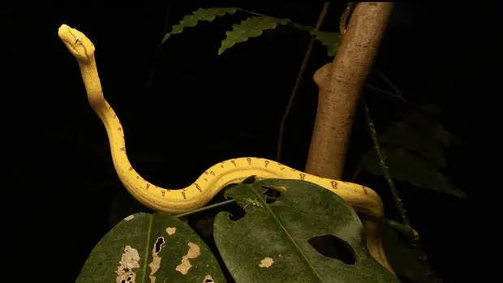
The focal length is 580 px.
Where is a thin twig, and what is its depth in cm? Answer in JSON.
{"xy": [384, 167], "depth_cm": 34.8}
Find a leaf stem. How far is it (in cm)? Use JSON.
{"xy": [205, 208], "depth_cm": 30.4}
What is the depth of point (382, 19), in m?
0.319
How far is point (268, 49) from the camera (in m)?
0.449
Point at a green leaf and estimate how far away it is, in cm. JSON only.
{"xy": [410, 169], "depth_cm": 37.8}
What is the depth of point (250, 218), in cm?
28.2
